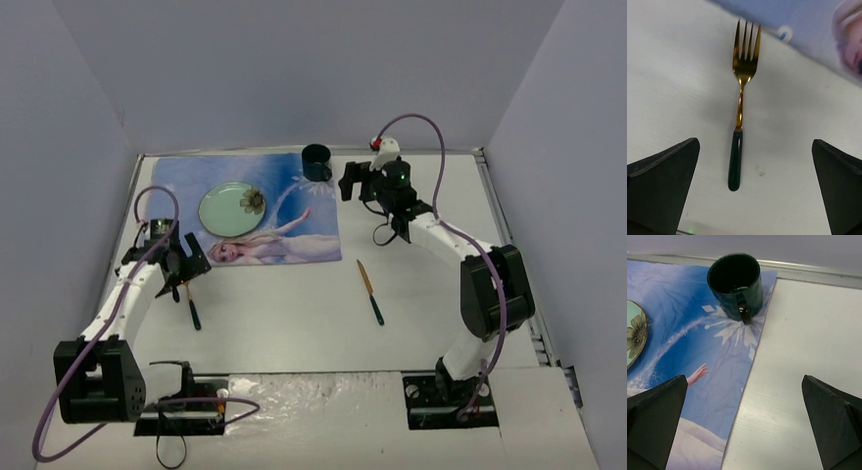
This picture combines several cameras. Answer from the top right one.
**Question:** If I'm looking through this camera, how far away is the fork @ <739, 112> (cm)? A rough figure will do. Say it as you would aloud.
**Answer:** twenty centimetres

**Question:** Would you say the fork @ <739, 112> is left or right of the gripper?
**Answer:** left

